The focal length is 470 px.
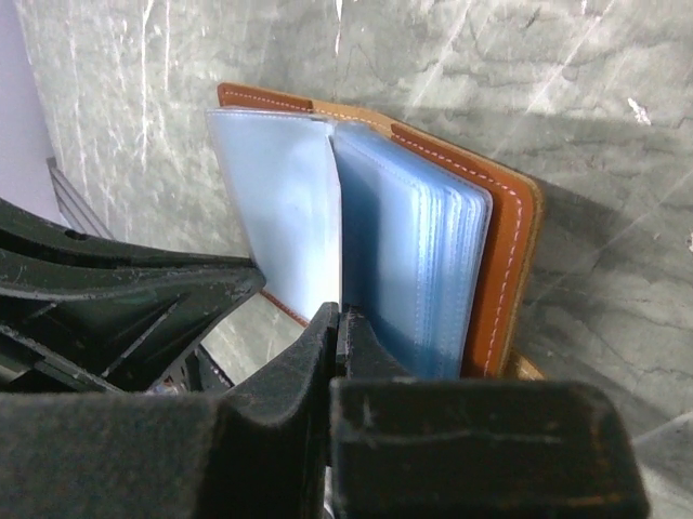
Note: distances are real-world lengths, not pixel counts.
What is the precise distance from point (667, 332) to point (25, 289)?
19.5cm

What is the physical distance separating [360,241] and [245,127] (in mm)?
84

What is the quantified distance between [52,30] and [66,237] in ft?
1.029

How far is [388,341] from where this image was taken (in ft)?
0.479

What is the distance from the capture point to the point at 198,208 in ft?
0.921

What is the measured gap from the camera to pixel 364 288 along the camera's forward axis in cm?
15.2

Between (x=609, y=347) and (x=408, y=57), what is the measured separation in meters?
0.093

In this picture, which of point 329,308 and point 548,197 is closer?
point 548,197

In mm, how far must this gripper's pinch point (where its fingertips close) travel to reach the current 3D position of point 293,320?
88

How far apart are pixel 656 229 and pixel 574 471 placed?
0.086 m

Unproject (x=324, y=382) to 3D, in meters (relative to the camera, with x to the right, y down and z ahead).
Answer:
(-0.004, 0.024, 0.090)

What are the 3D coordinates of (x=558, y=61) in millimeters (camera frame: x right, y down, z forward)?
(47, -44, 101)

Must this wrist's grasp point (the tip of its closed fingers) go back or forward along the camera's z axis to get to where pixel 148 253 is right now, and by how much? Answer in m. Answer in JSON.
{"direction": "forward", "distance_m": 0.060}

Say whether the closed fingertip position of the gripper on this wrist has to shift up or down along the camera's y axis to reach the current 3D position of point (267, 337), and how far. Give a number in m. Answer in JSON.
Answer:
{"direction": "down", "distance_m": 0.026}

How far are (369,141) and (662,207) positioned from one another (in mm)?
77

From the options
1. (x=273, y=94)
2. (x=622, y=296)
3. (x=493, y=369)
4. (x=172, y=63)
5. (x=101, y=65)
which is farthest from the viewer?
(x=101, y=65)

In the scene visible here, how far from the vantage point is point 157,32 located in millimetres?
250

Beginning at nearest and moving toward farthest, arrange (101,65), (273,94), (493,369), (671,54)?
1. (671,54)
2. (493,369)
3. (273,94)
4. (101,65)

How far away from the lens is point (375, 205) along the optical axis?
136mm

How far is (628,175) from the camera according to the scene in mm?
97

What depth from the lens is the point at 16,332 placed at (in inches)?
6.82

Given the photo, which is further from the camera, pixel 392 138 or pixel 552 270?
pixel 392 138

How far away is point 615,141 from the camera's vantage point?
9.7 centimetres

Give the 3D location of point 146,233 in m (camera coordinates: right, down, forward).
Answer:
(-0.159, -0.021, 0.378)

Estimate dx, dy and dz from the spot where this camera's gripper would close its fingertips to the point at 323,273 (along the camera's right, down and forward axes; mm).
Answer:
(-9, -13, 41)

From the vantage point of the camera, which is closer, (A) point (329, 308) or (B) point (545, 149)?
(B) point (545, 149)

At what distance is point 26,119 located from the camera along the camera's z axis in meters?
0.555
